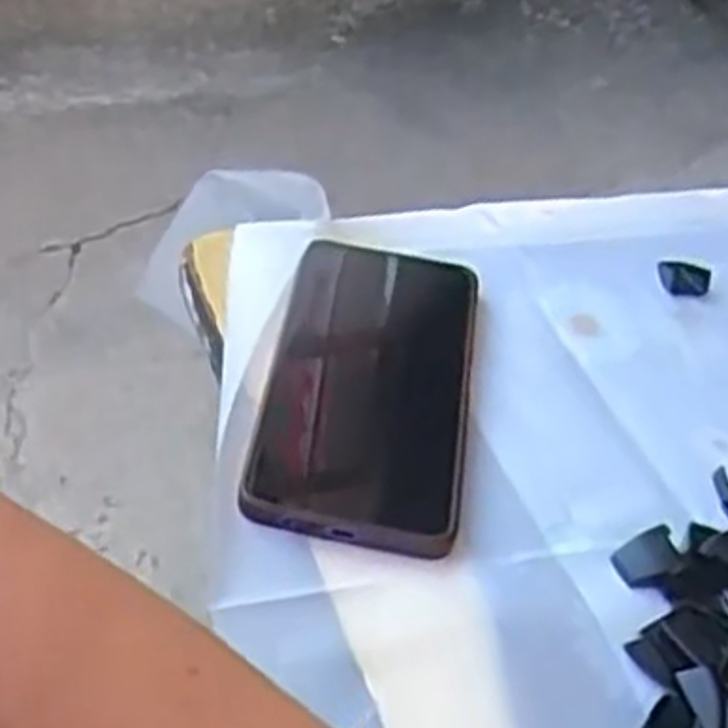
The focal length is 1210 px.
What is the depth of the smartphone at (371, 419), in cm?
48.6
